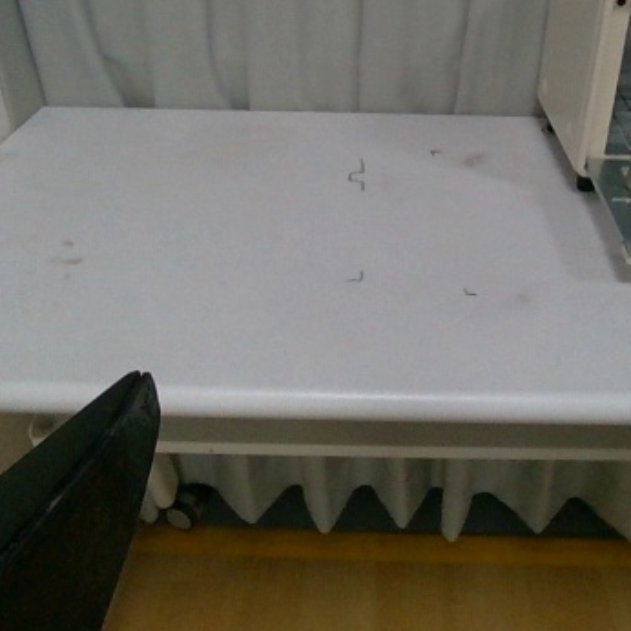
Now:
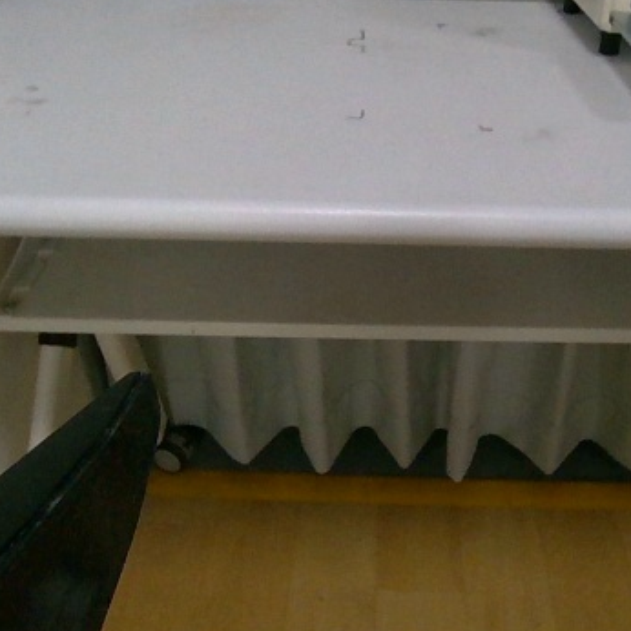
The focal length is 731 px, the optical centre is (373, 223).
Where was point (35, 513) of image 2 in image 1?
on the gripper
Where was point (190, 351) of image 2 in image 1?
hidden
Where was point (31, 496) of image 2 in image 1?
on the gripper
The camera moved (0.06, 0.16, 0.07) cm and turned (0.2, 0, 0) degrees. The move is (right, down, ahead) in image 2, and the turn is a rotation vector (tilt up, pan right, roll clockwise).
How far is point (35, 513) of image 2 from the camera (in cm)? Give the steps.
In image 1: it moves with the camera, so can't triangulate
Estimated depth ≈ 7.3 cm
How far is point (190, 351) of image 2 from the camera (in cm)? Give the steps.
In image 1: hidden, so can't triangulate
Estimated depth ≈ 93.8 cm
